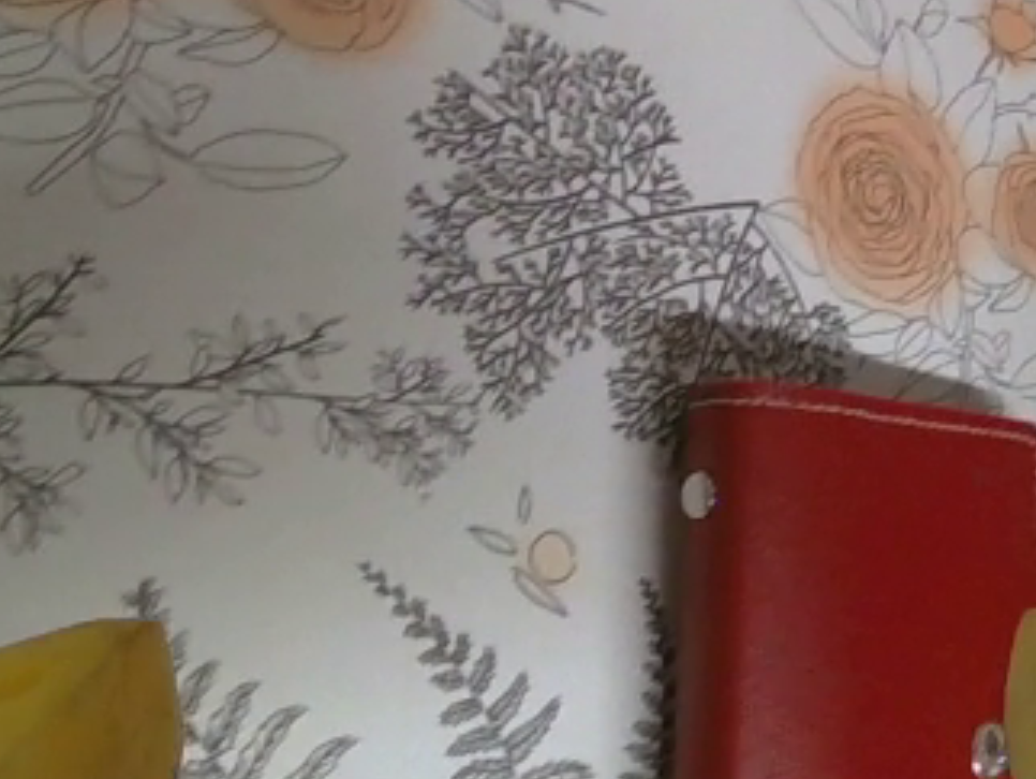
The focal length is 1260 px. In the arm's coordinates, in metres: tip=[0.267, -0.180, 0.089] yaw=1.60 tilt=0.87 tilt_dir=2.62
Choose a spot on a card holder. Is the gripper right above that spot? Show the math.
Card holder: pixel (867, 696)
Spot straight below the gripper: (278, 623)
Error right in the image: about 0.082 m
Error up in the image: about -0.013 m
Image right, in the arm's axes = (cos(yaw), sin(yaw)) = (cos(1.60), sin(1.60)) = (-0.029, 1.000)
Image up, in the arm's axes = (-sin(yaw), cos(yaw)) = (-1.000, -0.029)
Move = error right * image right + error up * image up = 0.082 * (-0.029, 1.000) + (-0.013) * (-1.000, -0.029) = (0.011, 0.082) m
Target = tip + move = (0.267, -0.180) + (0.011, 0.082) = (0.278, -0.098) m
Distance to move = sqrt(0.011^2 + 0.082^2) = 0.083 m
Lined up (within 0.02 m)? 0.083 >= 0.02, so no
